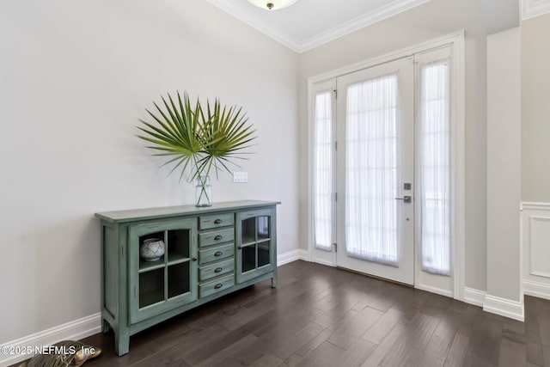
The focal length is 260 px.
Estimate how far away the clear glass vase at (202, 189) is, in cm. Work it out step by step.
Opposite edges: (203, 176), (203, 207)
Physical size: about 29.3 cm
Size in the image = 207 - 176 = 31 px
Distance = focal length * physical size / size in the image = 260 * 29.3 / 31 = 245.7 cm
